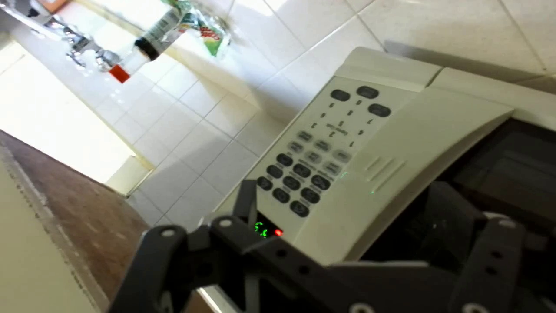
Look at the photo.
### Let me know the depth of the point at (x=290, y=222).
The camera is separated from the point at (x=290, y=222) by 8.5in.

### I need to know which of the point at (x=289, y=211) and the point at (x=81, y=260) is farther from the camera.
From the camera's viewpoint, the farther of the point at (x=289, y=211) and the point at (x=81, y=260) is the point at (x=81, y=260).

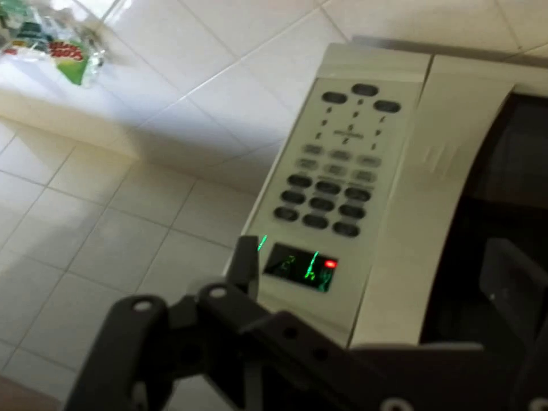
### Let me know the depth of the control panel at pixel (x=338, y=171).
The camera is separated from the control panel at pixel (x=338, y=171) by 10.2in.

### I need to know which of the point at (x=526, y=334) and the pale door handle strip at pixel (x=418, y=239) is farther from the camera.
From the camera's viewpoint, the farther of the point at (x=526, y=334) and the pale door handle strip at pixel (x=418, y=239) is the pale door handle strip at pixel (x=418, y=239).

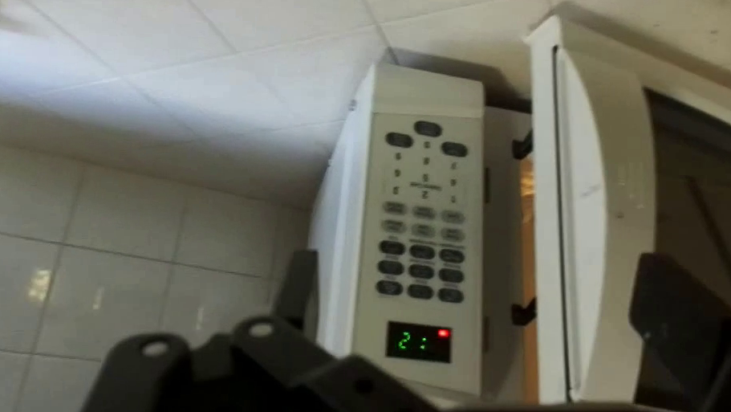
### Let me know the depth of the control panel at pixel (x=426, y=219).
The camera is separated from the control panel at pixel (x=426, y=219) by 14.8in.

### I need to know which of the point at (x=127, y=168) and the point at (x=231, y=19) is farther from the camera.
From the camera's viewpoint, the farther of the point at (x=127, y=168) and the point at (x=231, y=19) is the point at (x=127, y=168).

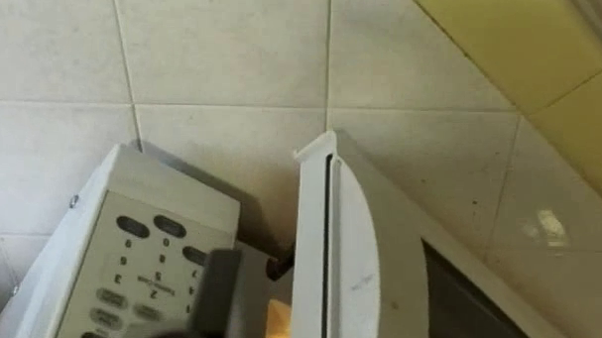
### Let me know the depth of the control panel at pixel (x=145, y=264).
The camera is separated from the control panel at pixel (x=145, y=264) by 14.8in.

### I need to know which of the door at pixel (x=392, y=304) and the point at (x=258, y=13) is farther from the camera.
From the camera's viewpoint, the farther of the door at pixel (x=392, y=304) and the point at (x=258, y=13) is the point at (x=258, y=13).

